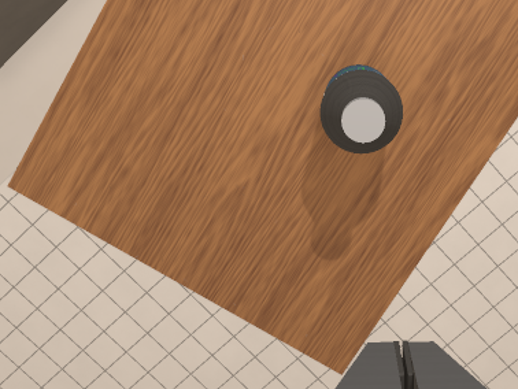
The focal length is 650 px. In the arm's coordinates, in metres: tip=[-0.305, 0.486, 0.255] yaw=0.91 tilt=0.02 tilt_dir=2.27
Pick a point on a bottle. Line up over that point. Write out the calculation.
Bottle: pixel (361, 110)
Spot straight below the gripper: (364, 150)
Error right in the image ~ -0.003 m
Error up in the image ~ 0.035 m
Image right, in the arm's axes = (cos(yaw), sin(yaw)) = (cos(0.91), sin(0.91)) = (0.614, 0.790)
Image up, in the arm's axes = (-sin(yaw), cos(yaw)) = (-0.790, 0.614)
Move = error right * image right + error up * image up = -0.003 * (0.614, 0.790) + 0.035 * (-0.790, 0.614) = (-0.029, 0.019) m
Target = tip + move = (-0.305, 0.486) + (-0.029, 0.019) = (-0.334, 0.505) m
Distance to move = sqrt((-0.029)**2 + 0.019**2) = 0.035 m
Lined up to begin with (within 0.02 m)? 0.035 >= 0.02, so no
